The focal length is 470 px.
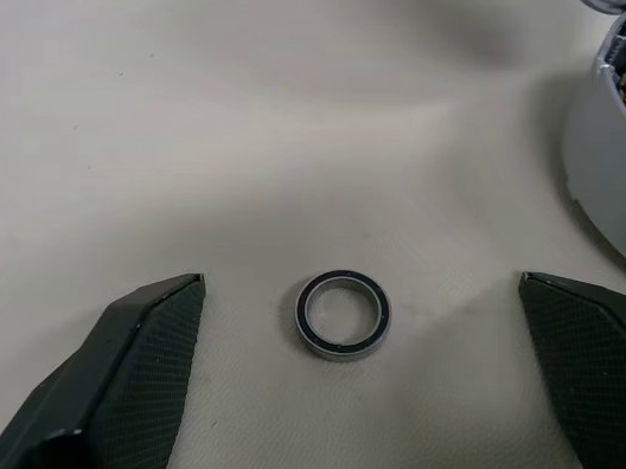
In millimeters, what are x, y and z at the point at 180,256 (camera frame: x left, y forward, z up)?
(30, 107, -5)

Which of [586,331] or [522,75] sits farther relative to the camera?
[522,75]

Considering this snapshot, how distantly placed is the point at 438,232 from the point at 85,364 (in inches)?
3.04

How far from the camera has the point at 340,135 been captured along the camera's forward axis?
0.126 m

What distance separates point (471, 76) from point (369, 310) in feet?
0.266

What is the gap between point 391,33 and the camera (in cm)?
14.9

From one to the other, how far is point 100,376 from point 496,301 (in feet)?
0.253

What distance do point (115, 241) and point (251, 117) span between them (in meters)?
0.049

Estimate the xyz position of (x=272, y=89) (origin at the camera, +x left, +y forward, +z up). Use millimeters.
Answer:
(12, 137, 42)

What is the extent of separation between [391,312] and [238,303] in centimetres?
3.2

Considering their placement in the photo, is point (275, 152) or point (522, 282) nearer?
point (522, 282)

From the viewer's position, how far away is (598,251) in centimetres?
10.5

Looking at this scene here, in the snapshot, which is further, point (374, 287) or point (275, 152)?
point (275, 152)

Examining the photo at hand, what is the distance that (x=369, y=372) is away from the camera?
9.1 centimetres

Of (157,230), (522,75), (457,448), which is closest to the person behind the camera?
(457,448)

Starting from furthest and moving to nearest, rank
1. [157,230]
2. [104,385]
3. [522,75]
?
[522,75] > [157,230] > [104,385]

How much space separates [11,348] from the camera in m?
0.095

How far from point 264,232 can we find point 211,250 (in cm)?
1.3

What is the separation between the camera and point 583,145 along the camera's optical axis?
10.5 cm

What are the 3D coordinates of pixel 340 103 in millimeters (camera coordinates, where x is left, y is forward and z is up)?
(-8, 133, 37)

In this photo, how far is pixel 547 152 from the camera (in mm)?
121

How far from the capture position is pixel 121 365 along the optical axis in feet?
0.206

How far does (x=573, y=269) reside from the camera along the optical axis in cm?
10.3
